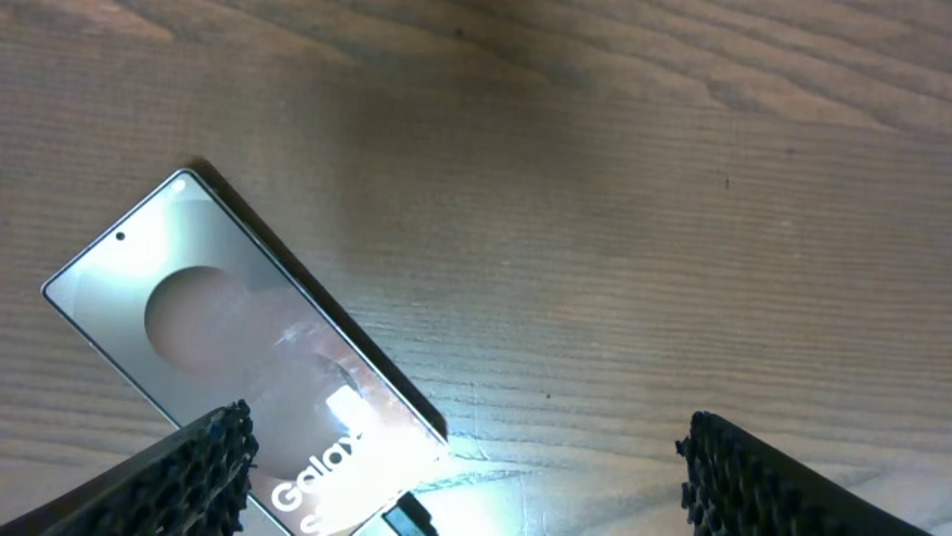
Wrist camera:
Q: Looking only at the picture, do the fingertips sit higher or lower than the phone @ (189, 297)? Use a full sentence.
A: In the picture, the fingertips appear lower than the phone @ (189, 297).
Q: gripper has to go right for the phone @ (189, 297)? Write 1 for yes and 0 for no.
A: 0
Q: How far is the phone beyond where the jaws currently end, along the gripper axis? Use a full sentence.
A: Along where the gripper points, the separation between its tips and the phone is 10.1 cm.
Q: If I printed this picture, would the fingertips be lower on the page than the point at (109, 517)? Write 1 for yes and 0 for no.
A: 0.
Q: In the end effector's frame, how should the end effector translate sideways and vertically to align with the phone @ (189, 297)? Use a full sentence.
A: To center the phone @ (189, 297) on the tool axis, the gripper moves 11.8 cm to the left and 2.5 cm down.
